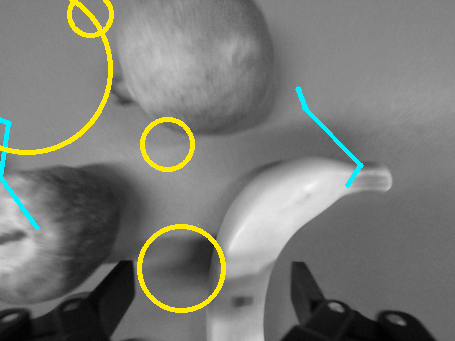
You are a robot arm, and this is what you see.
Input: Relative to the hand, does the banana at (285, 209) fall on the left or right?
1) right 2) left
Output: 1)
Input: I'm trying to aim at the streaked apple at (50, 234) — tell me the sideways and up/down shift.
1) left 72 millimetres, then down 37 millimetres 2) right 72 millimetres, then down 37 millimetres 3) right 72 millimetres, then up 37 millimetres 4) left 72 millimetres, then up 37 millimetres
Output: 4)
